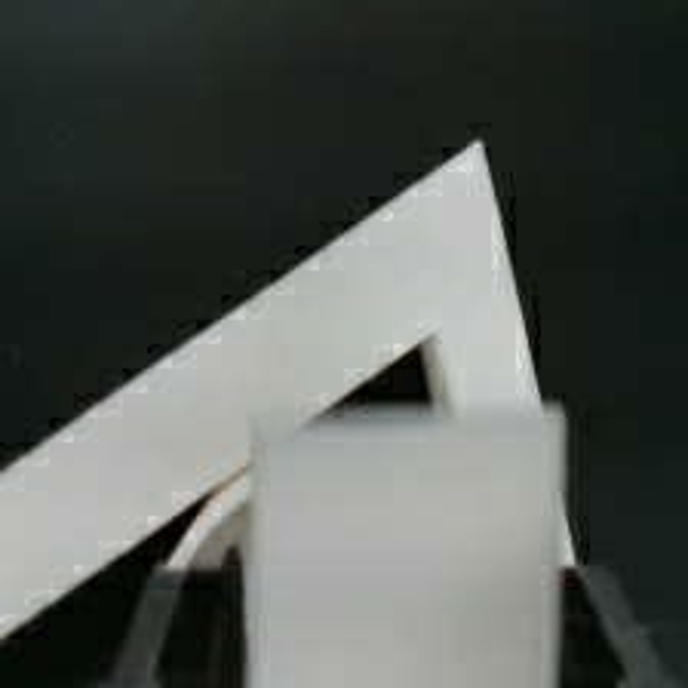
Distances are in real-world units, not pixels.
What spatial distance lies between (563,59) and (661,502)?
82mm

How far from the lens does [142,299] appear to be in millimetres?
142

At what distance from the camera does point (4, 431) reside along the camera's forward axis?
141 millimetres

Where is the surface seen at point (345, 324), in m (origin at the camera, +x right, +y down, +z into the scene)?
(-0.001, -0.002, 0.115)

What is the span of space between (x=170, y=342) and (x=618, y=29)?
5.64 inches

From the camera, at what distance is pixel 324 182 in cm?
14.3

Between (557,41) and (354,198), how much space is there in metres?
0.066

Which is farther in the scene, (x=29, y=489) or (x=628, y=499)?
(x=628, y=499)

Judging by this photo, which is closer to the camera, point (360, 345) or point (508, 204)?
point (360, 345)

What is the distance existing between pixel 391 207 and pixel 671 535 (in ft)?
0.356

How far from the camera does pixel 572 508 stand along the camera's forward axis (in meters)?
0.148

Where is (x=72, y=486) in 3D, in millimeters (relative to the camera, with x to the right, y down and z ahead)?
(-64, 19, 113)

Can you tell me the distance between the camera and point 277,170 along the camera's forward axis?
143 mm

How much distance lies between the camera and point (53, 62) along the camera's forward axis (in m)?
0.140

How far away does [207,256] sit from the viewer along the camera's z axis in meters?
0.142

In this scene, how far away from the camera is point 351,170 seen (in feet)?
0.471

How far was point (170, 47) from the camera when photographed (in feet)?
0.462

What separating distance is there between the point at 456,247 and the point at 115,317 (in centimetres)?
9.7

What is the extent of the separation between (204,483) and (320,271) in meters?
0.039

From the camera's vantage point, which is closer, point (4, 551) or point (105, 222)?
point (4, 551)

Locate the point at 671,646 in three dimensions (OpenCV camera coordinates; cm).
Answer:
(10.0, 5.4, 15.0)
